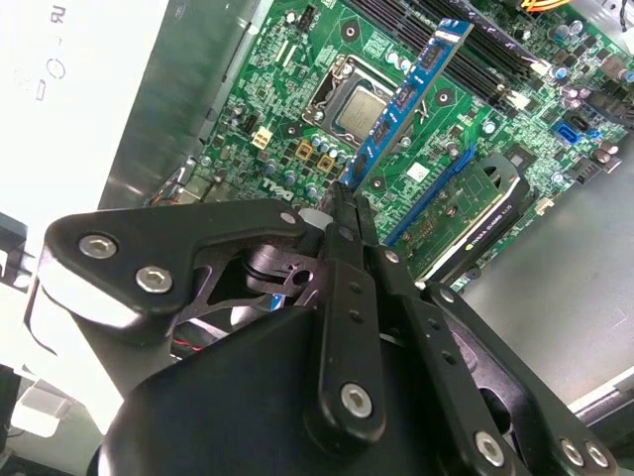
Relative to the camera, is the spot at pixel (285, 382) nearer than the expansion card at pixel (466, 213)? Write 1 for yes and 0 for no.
1
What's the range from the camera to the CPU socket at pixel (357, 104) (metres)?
0.263 metres
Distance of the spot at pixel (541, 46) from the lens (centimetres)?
24.0 centimetres
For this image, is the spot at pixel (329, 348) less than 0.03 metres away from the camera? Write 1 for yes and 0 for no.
0
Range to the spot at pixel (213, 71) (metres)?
0.233 metres
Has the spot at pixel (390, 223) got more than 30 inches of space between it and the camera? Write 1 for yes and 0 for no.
0
